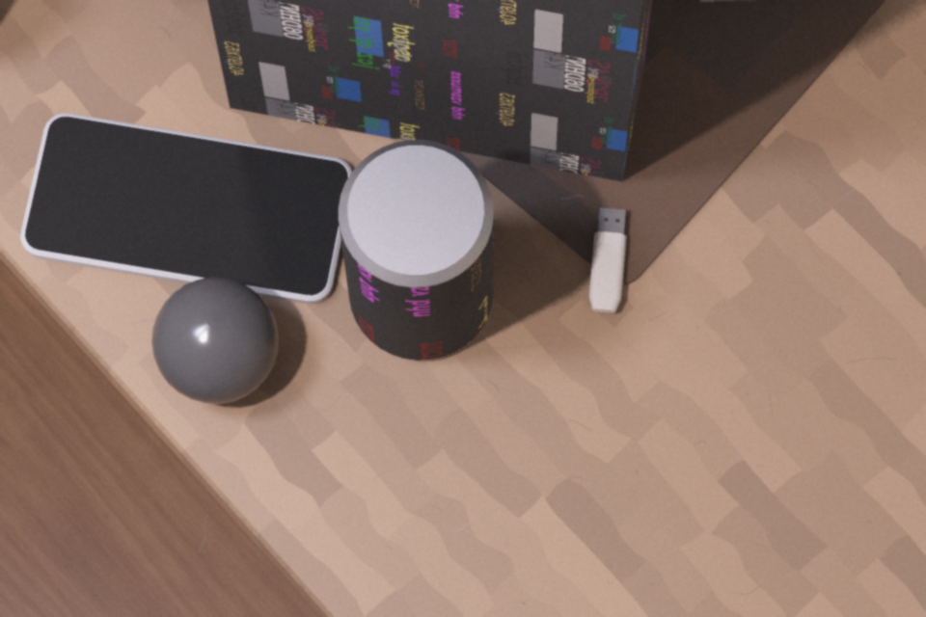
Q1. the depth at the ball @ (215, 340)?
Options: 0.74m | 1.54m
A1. 1.54m

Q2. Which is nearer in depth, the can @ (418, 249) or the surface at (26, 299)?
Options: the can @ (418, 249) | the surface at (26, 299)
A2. the can @ (418, 249)

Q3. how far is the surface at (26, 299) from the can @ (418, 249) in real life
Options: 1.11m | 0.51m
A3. 1.11m

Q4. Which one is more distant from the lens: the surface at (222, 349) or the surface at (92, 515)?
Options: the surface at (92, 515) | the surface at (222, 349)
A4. the surface at (92, 515)

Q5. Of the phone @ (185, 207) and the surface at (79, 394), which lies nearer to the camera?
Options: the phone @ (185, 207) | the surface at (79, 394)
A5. the phone @ (185, 207)

